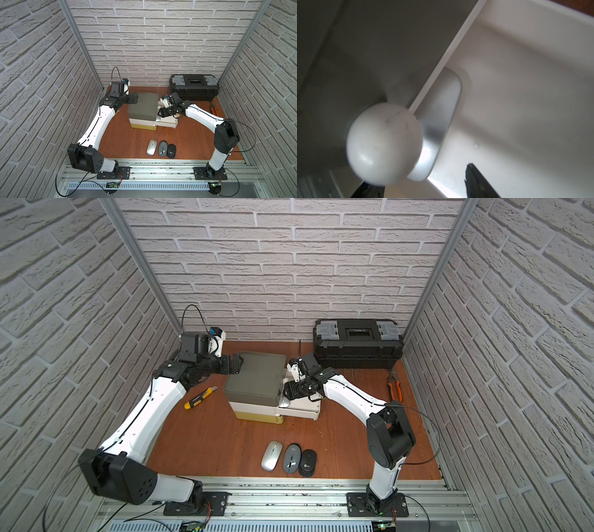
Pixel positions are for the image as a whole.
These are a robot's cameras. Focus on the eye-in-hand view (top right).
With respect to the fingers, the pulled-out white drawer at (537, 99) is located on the right.
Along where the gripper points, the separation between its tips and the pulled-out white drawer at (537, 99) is 4 in.
